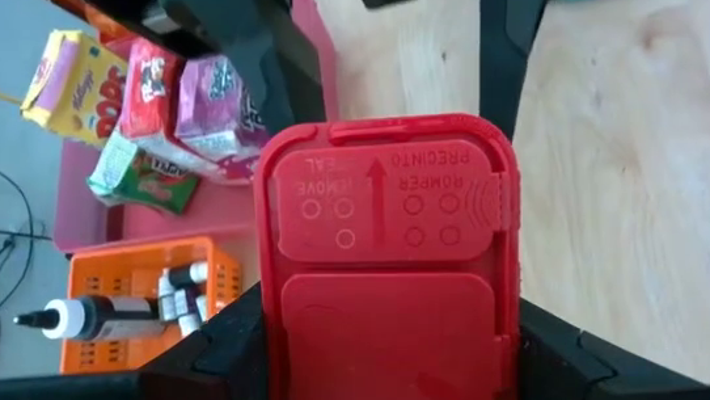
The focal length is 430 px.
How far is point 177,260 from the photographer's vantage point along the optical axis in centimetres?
35.2

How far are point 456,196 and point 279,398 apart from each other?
0.162 ft

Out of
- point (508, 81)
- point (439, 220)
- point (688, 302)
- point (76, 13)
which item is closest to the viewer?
point (439, 220)

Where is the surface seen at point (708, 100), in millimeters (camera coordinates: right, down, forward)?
(212, -60, 265)

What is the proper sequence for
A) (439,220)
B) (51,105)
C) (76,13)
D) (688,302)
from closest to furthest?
(439,220) → (688,302) → (51,105) → (76,13)

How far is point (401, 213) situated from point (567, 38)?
0.295 metres

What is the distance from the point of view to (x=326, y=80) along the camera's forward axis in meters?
0.339

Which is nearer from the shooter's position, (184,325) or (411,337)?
(411,337)

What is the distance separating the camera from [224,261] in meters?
0.318

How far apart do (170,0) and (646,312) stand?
284 millimetres

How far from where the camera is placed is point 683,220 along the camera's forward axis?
25.5 cm

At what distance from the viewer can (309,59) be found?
145 mm

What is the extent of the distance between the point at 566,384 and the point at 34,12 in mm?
2849

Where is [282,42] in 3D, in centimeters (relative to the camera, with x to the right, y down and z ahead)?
(-2.2, -4.6, 12.5)

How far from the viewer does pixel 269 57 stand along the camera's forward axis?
0.119 metres

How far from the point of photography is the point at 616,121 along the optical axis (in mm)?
281

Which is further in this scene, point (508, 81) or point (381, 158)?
point (508, 81)

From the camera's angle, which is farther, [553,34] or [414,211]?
[553,34]

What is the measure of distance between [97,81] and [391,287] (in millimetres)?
346

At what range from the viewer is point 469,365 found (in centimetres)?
7.1

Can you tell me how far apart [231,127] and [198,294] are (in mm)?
169

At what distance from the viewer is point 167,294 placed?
1.141 feet

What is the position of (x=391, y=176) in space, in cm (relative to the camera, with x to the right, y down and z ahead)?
(0.6, -0.4, 7.1)
